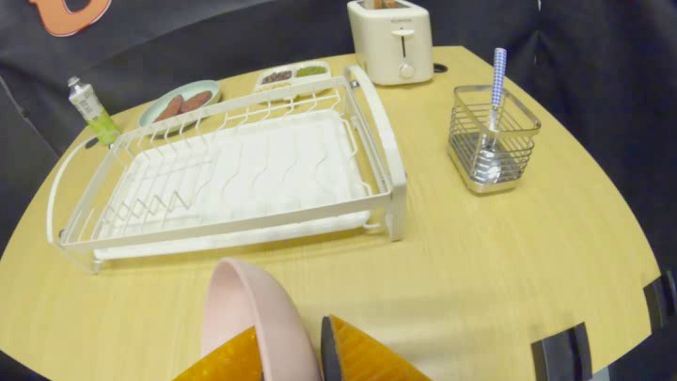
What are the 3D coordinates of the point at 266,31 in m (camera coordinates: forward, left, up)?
(0.683, 0.175, 0.488)

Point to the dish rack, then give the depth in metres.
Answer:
[236,178], 0.392 metres

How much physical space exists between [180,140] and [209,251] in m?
0.28

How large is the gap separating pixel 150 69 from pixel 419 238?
86.1 centimetres

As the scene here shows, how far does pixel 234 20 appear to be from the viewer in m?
0.64

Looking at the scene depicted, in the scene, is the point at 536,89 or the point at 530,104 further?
the point at 536,89

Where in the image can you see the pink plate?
[268, 326]

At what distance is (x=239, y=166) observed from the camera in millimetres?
408

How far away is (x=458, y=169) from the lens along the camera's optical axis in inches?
14.68

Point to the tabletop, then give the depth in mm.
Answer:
(490,271), 266 mm

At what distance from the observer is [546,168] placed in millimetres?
355

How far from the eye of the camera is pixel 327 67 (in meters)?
0.64

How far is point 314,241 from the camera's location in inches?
12.43

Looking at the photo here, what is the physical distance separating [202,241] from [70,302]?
0.850 feet

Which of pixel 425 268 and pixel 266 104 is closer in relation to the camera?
pixel 425 268

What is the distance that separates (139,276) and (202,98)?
1.573 ft

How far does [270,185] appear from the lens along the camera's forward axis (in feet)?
1.22

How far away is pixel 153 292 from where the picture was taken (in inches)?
11.21

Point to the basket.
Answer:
(493, 138)

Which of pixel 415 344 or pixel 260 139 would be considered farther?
pixel 260 139

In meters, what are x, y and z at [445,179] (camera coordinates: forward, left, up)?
(0.366, -0.135, 0.017)
